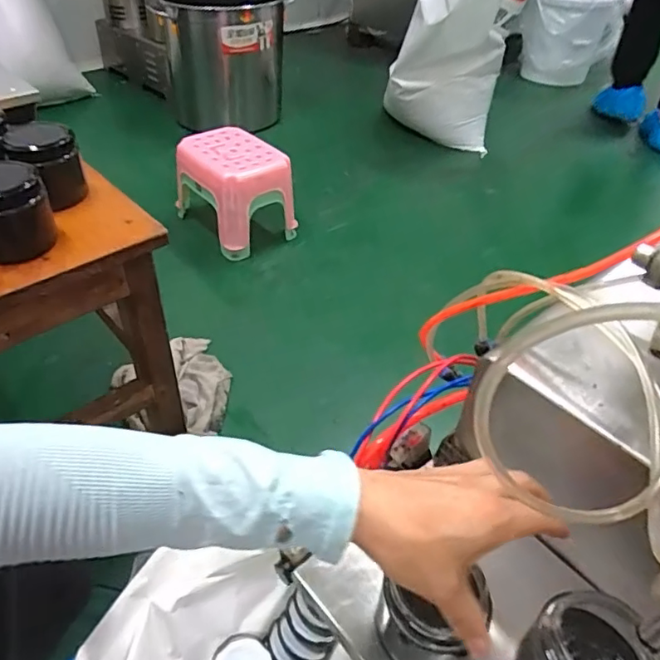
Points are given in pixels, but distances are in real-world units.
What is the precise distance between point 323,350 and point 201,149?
1.775 ft

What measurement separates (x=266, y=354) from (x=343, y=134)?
910 millimetres

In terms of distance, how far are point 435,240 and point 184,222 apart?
62.5cm

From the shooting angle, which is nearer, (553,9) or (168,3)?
(168,3)

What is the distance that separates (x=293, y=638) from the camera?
634 mm

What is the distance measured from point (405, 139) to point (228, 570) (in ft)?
4.78

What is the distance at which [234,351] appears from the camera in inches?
42.06

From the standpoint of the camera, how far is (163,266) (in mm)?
1150

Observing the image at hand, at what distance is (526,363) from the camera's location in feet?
1.34

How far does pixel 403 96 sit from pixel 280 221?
0.63 m

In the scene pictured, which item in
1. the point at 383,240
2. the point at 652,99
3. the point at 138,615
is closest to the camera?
the point at 138,615

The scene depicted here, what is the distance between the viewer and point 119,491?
26.2cm

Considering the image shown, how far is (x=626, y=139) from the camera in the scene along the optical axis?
1777mm

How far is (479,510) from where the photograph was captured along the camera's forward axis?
305 mm

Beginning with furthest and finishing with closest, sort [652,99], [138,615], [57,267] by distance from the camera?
1. [652,99]
2. [138,615]
3. [57,267]

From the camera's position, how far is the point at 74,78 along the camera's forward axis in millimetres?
1761

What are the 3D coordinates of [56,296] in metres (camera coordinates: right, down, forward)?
(-0.237, -0.029, 0.443)

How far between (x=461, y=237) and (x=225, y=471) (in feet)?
3.63

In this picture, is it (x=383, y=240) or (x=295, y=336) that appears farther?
(x=383, y=240)

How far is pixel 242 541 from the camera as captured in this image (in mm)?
285

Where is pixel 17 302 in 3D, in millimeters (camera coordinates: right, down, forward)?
(-256, -23, 416)

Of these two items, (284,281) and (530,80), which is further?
(530,80)

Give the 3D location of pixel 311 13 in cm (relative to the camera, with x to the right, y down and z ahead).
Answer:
(-8.7, -146.1, 236.1)
